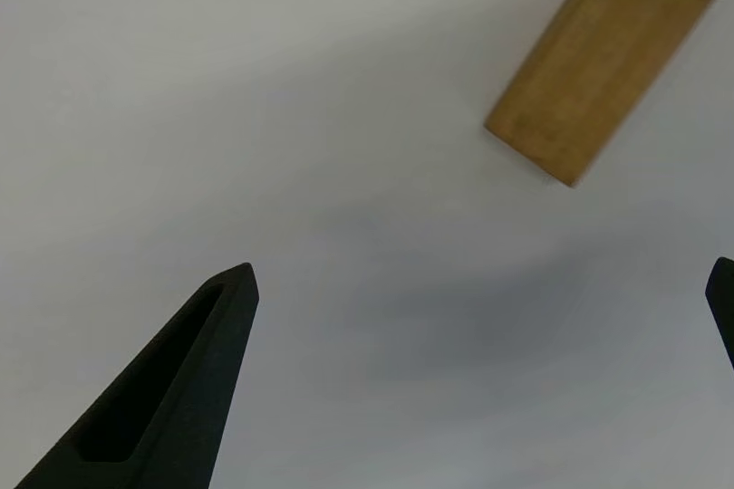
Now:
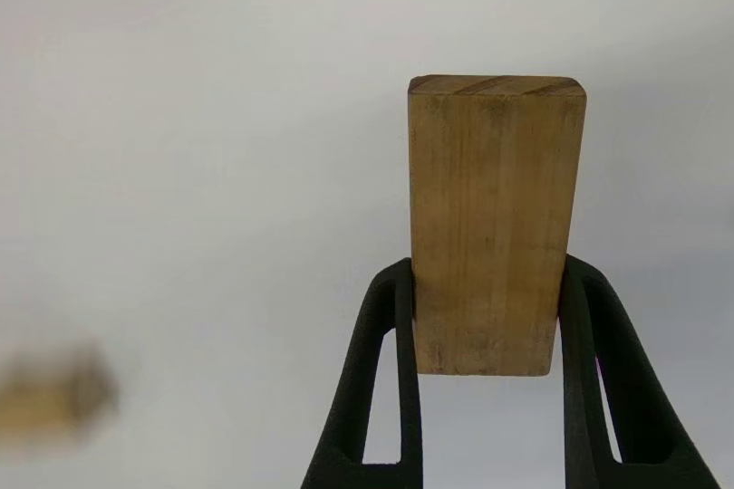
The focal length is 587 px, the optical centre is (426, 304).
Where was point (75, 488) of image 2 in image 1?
out of view
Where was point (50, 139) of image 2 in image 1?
out of view
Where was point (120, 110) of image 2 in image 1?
out of view
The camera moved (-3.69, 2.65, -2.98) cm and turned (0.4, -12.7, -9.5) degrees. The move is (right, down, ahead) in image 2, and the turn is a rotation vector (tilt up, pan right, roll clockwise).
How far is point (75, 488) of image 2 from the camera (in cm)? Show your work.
Same point in image 1: out of view, so can't triangulate
Depth by eye ≈ 36.2 cm
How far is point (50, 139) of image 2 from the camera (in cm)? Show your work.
Same point in image 1: out of view, so can't triangulate
Depth by eye ≈ 27.5 cm
